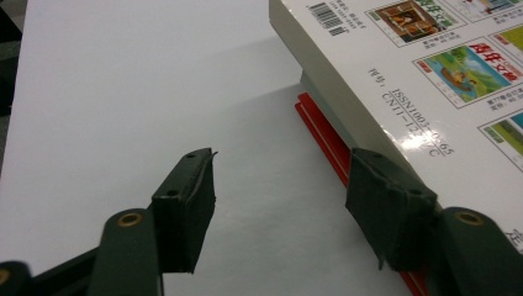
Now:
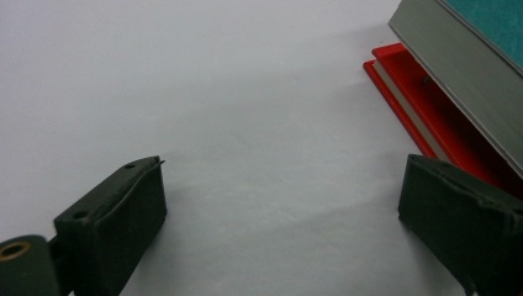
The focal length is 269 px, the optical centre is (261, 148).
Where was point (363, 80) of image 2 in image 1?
[294, 117]
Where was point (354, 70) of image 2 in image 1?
[288, 110]
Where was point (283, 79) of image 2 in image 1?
[236, 122]
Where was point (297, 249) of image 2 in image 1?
[245, 244]
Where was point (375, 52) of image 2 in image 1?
[299, 97]
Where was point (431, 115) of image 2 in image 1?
[335, 142]
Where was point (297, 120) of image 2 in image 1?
[246, 152]
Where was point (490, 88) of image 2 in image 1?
[352, 127]
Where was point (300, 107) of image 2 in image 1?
[248, 142]
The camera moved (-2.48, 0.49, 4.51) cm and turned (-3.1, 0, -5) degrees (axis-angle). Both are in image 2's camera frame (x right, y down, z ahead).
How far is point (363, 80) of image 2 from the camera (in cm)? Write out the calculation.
In image 1: (294, 117)
Lens distortion: small
Without the rotation = (294, 117) rotated by (3.1, 0, 5) degrees = (297, 105)
Parallax in x = 297 − 363 = -66 px
Pixels from centre = 297 − 261 = 36 px
Depth = (focal length × move right − pixels from centre × move ahead) / parallax = (269 × (-2.48) − 36 × 4.51) / (-66) = (-667.12 − 162.36) / (-66) = -829.48 / (-66) = 12.6 cm
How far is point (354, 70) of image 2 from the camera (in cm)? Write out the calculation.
In image 1: (288, 110)
Lens distortion: small
Without the rotation = (288, 110) rotated by (3.1, 0, 5) degrees = (292, 98)
Parallax in x = 292 − 354 = -62 px
Pixels from centre = 292 − 261 = 31 px
Depth = (focal length × move right − pixels from centre × move ahead) / parallax = (269 × (-2.48) − 31 × 4.51) / (-62) = (-667.12 − 139.81) / (-62) = -806.93 / (-62) = 13.0 cm
